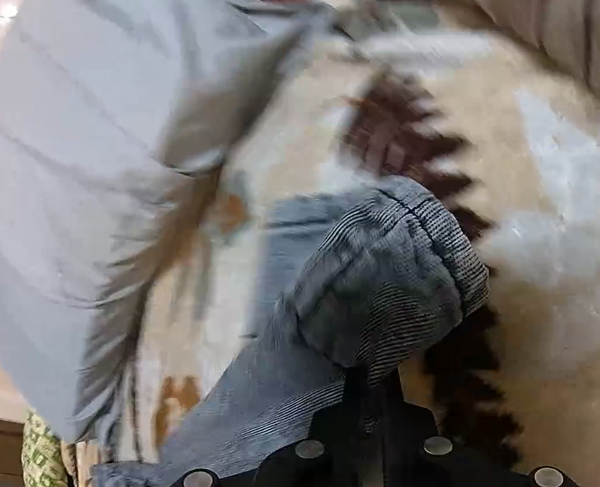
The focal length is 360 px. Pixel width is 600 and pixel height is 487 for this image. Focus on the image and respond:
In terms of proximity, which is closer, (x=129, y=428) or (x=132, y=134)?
(x=132, y=134)

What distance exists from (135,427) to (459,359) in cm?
35.7

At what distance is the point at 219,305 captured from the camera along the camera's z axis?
23.2 centimetres

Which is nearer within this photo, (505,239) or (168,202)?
(505,239)

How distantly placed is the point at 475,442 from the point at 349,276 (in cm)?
6.6

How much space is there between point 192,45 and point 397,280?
0.715 feet

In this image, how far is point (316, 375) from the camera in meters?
0.11

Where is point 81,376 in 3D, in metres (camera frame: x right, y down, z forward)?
(-0.261, 0.141, 0.343)

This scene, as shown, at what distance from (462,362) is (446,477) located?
0.157 ft

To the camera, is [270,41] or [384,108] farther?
[270,41]

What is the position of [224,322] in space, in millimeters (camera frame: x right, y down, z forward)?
(-49, 49, 222)

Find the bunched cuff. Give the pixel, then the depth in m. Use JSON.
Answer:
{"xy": [390, 281], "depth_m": 0.097}

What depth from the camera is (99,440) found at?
409mm

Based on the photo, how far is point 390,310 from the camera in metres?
0.10

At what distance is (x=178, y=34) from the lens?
0.716 ft

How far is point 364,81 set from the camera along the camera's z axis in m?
0.18

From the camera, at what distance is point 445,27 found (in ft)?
0.46

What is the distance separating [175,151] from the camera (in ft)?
0.79
